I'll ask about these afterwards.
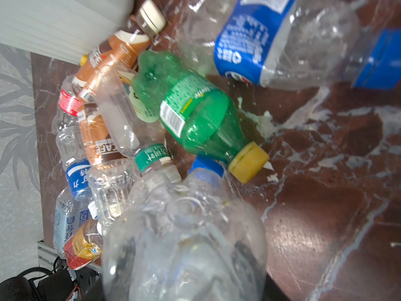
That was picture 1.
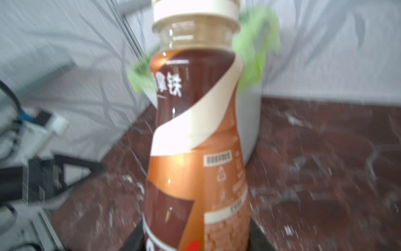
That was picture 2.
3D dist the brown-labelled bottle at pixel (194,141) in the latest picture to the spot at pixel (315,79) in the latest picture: 24 in
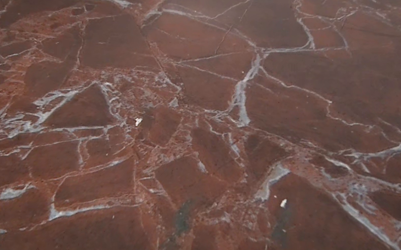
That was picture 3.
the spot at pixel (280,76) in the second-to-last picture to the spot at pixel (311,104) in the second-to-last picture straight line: 5 in
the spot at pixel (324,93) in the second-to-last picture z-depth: 20 in
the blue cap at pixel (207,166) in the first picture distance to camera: 6 in
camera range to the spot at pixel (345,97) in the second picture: 19 in
